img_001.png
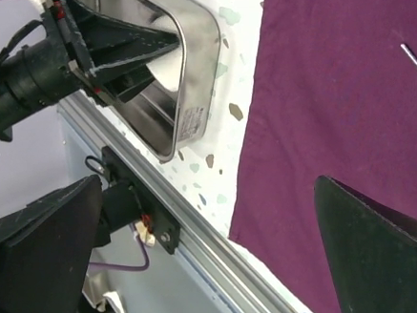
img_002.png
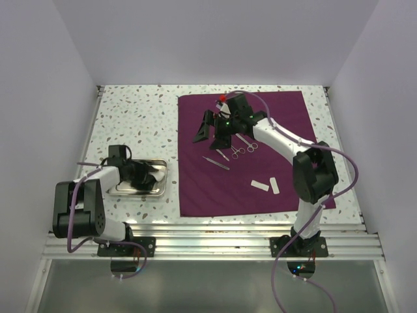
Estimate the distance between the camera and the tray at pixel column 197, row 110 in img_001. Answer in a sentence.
Relative to the camera, the tray at pixel column 197, row 110 in img_001 sits at a depth of 35 cm.
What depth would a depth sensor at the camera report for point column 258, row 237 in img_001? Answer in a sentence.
The photo places point column 258, row 237 in img_001 at a depth of 38 cm.
